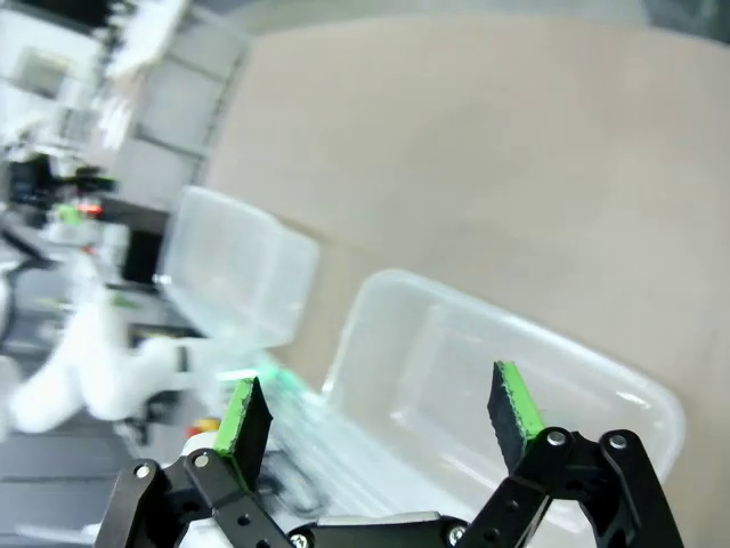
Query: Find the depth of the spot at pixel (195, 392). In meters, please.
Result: around 0.832m
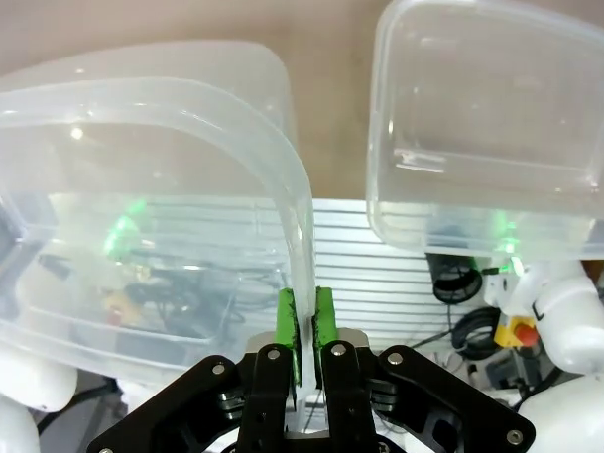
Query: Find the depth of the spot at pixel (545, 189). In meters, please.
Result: around 0.352m
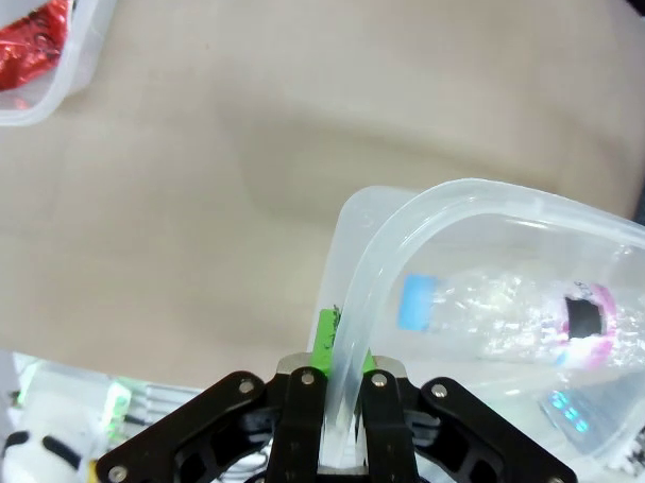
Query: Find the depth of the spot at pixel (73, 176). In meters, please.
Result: around 0.285m
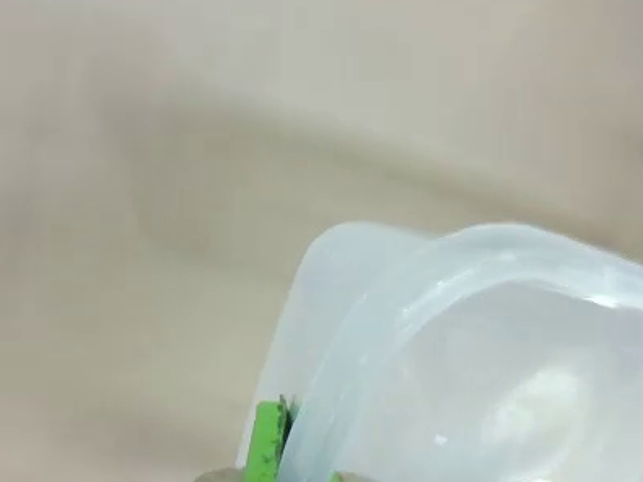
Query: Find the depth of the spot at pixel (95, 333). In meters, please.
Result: around 0.322m
